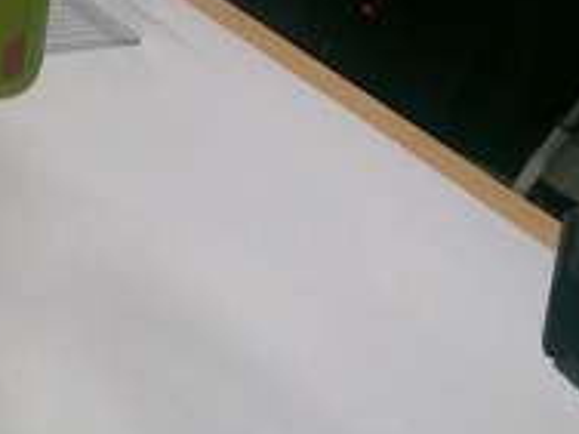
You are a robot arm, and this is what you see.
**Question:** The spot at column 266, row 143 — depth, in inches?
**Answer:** Looks like 16.2 inches.

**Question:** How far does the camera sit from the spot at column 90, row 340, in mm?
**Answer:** Roughly 241 millimeters.

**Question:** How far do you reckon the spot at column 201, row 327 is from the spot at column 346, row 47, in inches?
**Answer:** Close to 76.1 inches.

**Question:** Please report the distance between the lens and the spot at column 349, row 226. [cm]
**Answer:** Somewhere near 37.6 centimeters.

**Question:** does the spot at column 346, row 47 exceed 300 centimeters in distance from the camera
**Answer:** no

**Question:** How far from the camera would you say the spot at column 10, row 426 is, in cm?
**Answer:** 20.2 centimeters or so.

